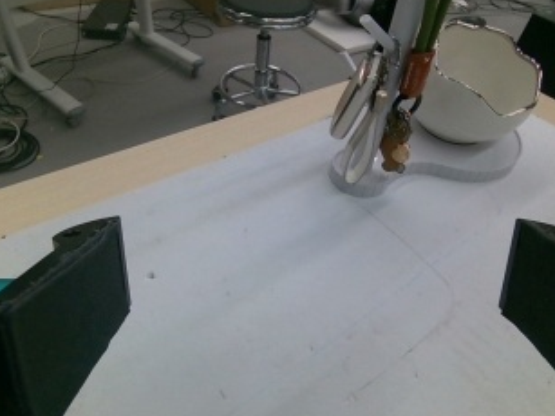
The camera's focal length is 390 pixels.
the keys at column 376, row 122 or point column 194, row 111 nearer to camera
Answer in a sentence. Answer: Between point column 194, row 111 and the keys at column 376, row 122, the nearer to the camera turns out to be the keys at column 376, row 122.
Guess how far point column 369, row 321 is from the lens. Answer in a sentence. Answer: The picture puts point column 369, row 321 at a depth of 28.2 cm.
Tell me whether point column 420, row 118 is closer to the camera than point column 308, row 317. Answer: No
